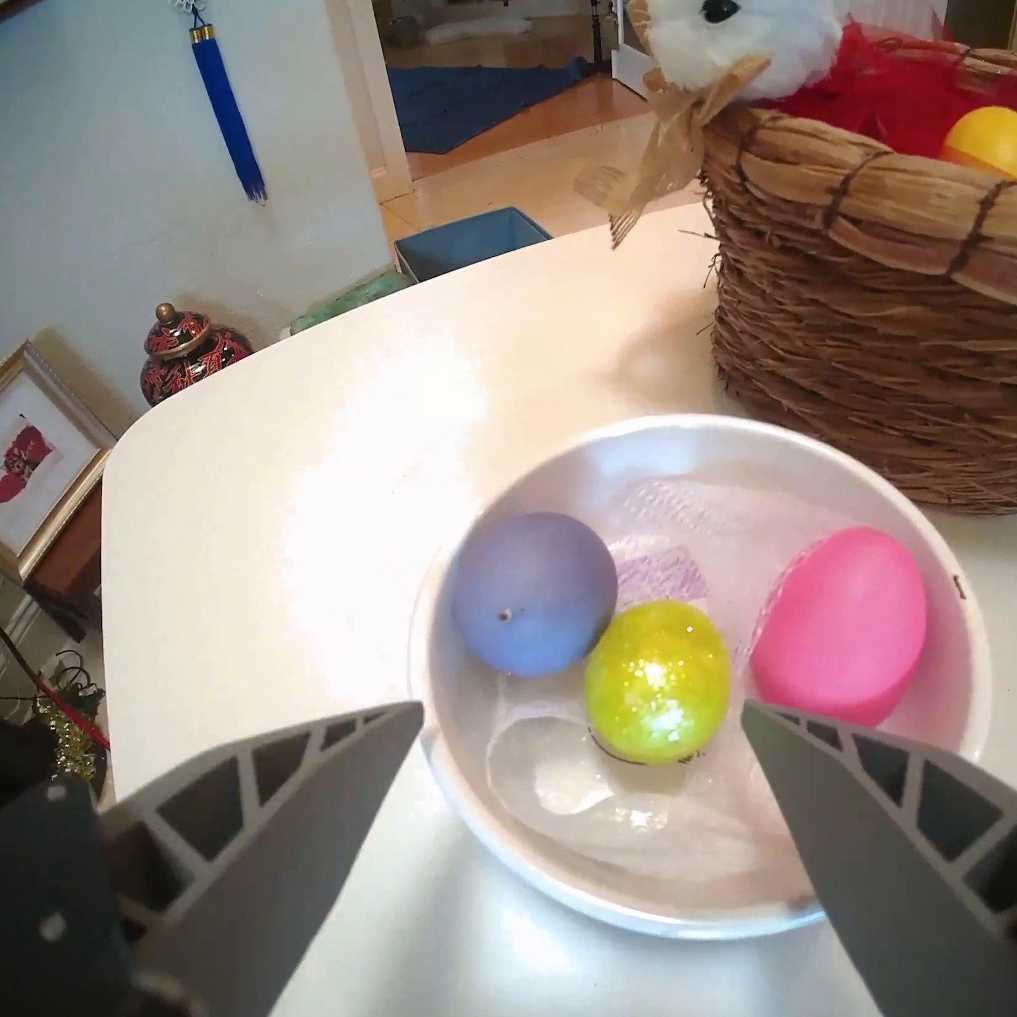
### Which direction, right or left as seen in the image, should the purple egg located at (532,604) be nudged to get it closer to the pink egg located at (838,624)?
Right

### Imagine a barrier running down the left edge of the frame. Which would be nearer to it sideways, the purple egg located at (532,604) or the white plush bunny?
The purple egg

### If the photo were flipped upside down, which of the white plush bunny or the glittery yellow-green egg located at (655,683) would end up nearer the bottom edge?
The white plush bunny

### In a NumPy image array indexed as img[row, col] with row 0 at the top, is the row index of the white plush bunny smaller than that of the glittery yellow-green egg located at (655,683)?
Yes

